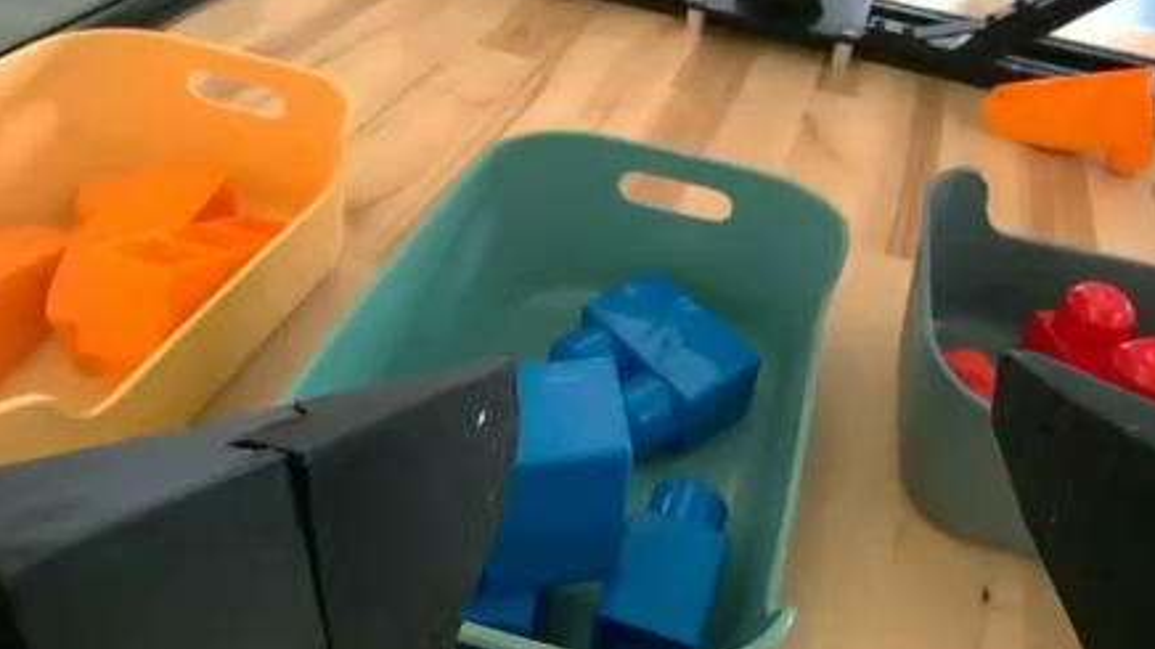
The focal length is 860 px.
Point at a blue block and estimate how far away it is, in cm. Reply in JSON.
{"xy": [570, 483], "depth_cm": 21.6}
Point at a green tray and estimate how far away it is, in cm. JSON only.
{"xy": [533, 237], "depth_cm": 35.7}
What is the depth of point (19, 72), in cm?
35.1
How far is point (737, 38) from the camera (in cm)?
62.0
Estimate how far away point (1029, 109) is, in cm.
54.3
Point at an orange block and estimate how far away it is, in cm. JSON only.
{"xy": [1092, 112], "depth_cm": 52.5}
